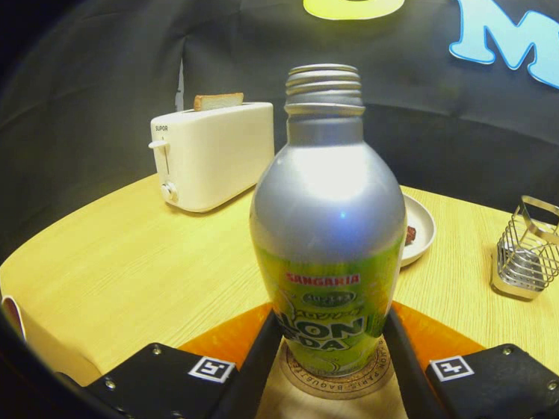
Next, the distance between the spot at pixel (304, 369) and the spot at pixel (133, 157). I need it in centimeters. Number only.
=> 98.8
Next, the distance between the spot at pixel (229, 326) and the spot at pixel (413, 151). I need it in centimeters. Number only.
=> 54.9
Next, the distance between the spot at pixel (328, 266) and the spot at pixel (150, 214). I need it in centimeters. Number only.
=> 43.1
